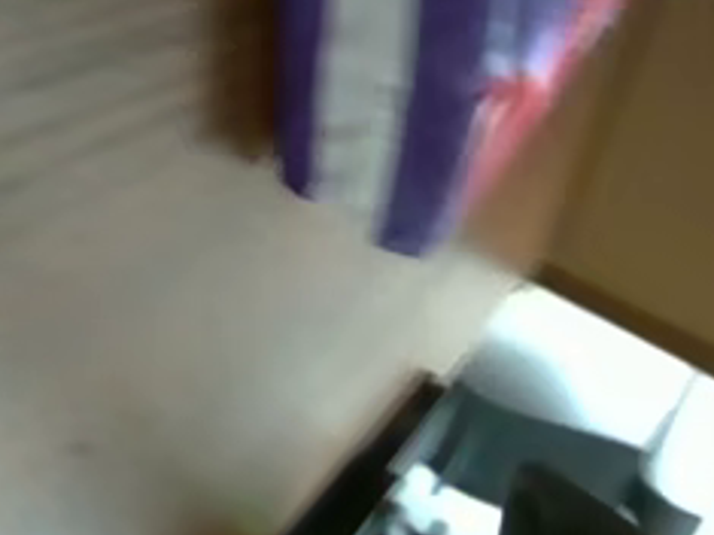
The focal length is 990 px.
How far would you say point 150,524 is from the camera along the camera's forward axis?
333 millimetres

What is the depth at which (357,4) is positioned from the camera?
0.221 metres

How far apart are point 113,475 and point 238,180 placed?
0.094 metres

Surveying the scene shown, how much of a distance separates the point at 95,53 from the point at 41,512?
130 millimetres

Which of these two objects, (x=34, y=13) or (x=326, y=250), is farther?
(x=326, y=250)

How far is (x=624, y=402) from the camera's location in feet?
9.598

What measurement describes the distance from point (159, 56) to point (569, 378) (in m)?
2.818

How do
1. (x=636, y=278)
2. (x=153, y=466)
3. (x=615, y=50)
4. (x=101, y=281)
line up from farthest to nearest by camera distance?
1. (x=636, y=278)
2. (x=615, y=50)
3. (x=153, y=466)
4. (x=101, y=281)

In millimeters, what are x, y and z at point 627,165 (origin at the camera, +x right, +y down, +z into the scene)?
(227, -90, 895)

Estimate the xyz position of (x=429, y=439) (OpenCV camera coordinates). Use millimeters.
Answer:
(43, 109, 668)

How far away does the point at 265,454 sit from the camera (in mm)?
414

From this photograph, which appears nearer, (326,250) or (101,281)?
(101,281)

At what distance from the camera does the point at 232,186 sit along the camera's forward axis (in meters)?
0.268

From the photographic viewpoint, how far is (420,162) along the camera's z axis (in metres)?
0.249

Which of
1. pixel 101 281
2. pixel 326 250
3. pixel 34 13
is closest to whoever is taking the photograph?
pixel 34 13

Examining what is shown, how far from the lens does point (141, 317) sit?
0.835ft

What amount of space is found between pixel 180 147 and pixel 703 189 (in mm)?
721

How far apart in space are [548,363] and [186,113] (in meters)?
2.773

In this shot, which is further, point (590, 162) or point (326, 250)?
point (590, 162)

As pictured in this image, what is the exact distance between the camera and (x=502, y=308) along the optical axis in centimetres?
81.4

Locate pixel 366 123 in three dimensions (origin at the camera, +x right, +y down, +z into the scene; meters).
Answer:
(0.002, -0.036, 0.245)

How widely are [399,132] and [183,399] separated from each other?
11.7 centimetres

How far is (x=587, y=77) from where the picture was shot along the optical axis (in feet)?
2.238
